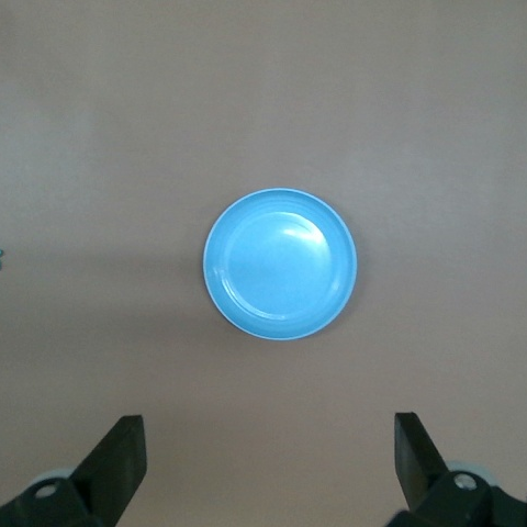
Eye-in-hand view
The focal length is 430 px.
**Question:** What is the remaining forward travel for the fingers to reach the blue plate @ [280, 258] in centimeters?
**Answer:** 40.8

